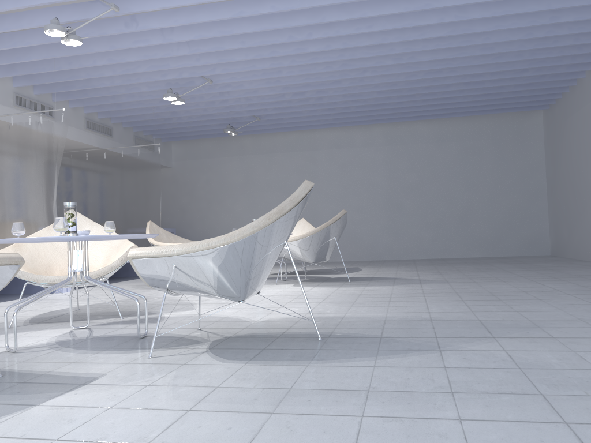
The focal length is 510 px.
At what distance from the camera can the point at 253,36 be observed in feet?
17.1

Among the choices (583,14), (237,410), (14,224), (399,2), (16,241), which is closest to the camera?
(237,410)

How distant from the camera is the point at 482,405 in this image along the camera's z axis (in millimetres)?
1421

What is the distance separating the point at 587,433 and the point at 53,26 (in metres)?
4.44

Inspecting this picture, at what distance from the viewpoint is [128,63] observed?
232 inches

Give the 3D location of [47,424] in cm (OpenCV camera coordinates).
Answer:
(-68, 56, 140)

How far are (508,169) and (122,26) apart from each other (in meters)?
6.93

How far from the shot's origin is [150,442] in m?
1.25

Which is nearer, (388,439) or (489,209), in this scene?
(388,439)

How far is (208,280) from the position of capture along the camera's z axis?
216cm

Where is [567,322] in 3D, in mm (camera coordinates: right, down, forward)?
(1383, 512, 2601)

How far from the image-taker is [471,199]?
9.16 meters

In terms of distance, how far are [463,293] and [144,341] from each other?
250 cm

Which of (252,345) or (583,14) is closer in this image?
(252,345)

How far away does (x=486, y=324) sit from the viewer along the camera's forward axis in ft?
8.62

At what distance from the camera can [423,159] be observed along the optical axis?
9.36 m

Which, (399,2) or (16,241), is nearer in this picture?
(16,241)

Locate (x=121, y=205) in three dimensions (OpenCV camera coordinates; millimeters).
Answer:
(-2642, -250, 7770)

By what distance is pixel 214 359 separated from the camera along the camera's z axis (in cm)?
209

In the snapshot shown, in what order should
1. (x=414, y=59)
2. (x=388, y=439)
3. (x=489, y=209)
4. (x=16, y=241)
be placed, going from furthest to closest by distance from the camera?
(x=489, y=209)
(x=414, y=59)
(x=16, y=241)
(x=388, y=439)

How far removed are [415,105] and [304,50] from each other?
3046 mm

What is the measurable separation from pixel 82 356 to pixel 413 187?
7862mm

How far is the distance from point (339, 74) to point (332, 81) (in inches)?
14.9
